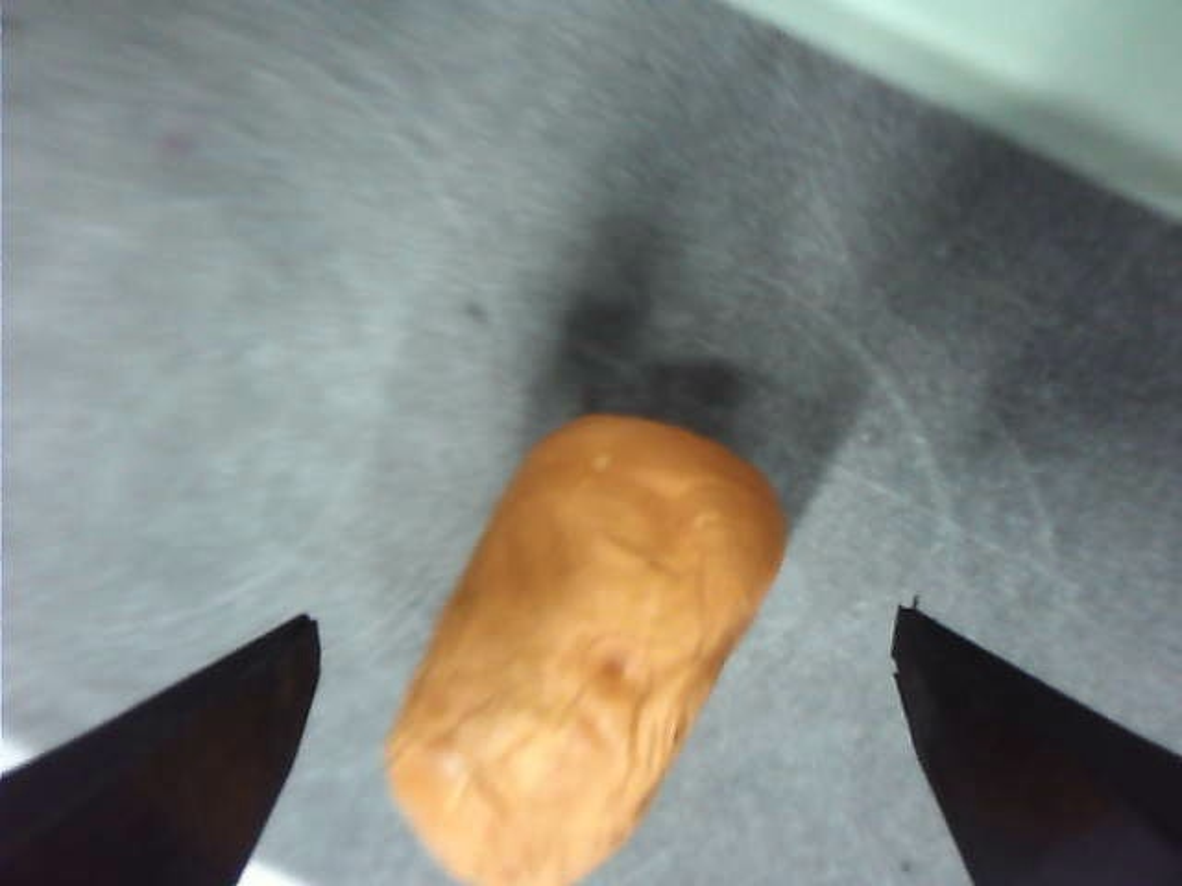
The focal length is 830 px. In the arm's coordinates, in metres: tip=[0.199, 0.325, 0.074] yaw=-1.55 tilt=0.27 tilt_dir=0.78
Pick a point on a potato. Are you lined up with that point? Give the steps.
Potato: at (588, 637)
Spot straight below the gripper: (612, 640)
Error right in the image ≈ -0.003 m
Error up in the image ≈ 0.000 m
Image right, in the arm's axes = (cos(yaw), sin(yaw)) = (cos(-1.55), sin(-1.55)) = (0.021, -1.000)
Image up, in the arm's axes = (-sin(yaw), cos(yaw)) = (1.000, 0.021)
Move = error right × image right + error up × image up = -0.003 × (0.021, -1.000) + 0.000 × (1.000, 0.021) = (0.000, 0.003) m
New position = tip + move = (0.199, 0.325) + (0.000, 0.003) = (0.199, 0.328) m
Length of the move = √(0.000² + 0.003²) = 0.003 m
Lined up (within 0.02 m)? 0.003 < 0.02, so yes
